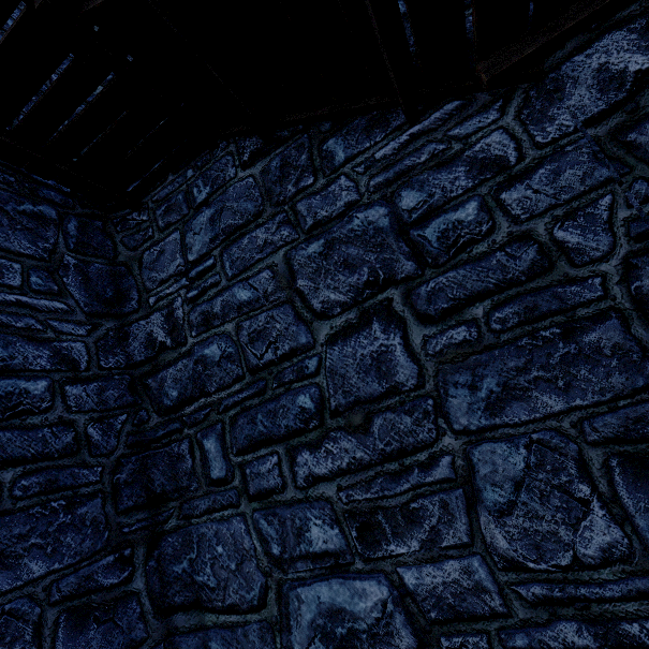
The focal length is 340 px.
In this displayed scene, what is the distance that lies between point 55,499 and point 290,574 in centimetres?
211

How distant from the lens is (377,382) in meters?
2.75

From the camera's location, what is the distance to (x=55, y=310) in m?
3.57

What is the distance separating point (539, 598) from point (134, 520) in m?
3.42

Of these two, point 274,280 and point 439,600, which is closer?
point 439,600

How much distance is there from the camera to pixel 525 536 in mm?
2192

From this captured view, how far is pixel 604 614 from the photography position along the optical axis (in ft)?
6.50

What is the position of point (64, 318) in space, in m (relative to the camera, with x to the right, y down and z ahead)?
(-2.76, -0.07, 3.62)

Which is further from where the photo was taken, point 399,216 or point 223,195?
point 223,195

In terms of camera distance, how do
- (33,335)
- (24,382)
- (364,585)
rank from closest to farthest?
(364,585), (24,382), (33,335)

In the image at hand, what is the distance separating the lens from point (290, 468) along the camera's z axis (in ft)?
9.77

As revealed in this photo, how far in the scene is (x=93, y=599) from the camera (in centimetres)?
287

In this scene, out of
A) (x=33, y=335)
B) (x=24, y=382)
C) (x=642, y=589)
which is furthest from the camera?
(x=33, y=335)

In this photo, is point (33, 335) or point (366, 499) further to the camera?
point (33, 335)

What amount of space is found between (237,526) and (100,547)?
4.04ft

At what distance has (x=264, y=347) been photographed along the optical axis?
328 cm

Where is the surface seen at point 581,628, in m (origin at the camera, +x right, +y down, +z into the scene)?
(1.51, 1.78, 2.01)

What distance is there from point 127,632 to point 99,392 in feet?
7.15

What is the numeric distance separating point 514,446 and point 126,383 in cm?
381

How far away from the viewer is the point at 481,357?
8.04 ft

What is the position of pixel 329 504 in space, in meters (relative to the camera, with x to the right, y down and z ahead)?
(0.04, 1.46, 2.78)

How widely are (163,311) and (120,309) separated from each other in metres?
0.62

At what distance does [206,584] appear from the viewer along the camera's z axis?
10.4ft
